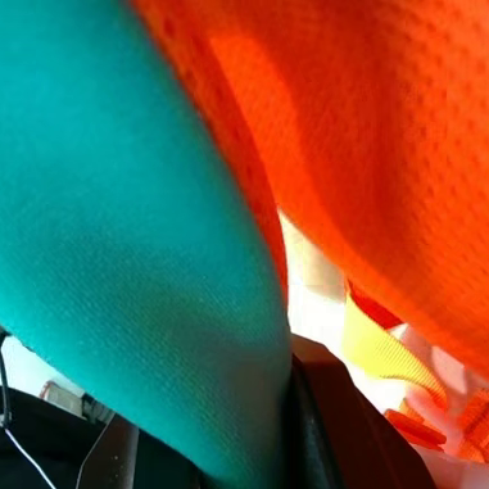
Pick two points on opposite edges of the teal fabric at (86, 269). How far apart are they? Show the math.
True size: about 2.9 cm
Edge pixels: (13, 333), (217, 156)
Size in the image = sqrt((217 - 13)^2 + (333 - 156)^2) = 270 px
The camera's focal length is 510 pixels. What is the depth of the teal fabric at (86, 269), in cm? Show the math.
Depth = focal length * true size / size in the image = 510 * 2.9 / 270 = 5.5 cm
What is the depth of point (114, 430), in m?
0.065
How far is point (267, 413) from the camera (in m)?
0.066
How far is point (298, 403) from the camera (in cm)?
6.7
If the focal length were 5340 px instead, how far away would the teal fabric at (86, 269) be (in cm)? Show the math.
Depth = focal length * true size / size in the image = 5340 * 2.9 / 270 = 57.4 cm
